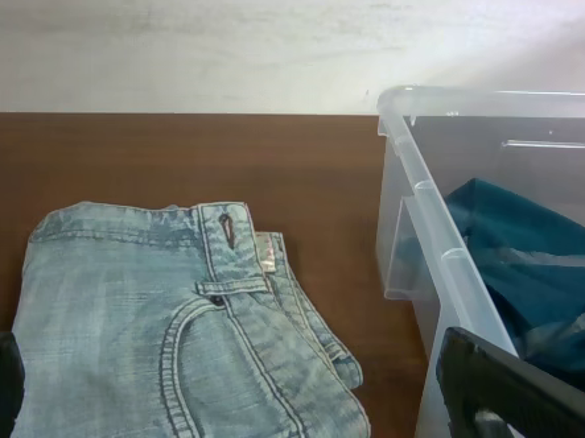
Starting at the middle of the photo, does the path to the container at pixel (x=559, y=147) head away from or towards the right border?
Towards.

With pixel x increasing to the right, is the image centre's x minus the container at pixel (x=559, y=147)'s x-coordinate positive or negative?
Negative.

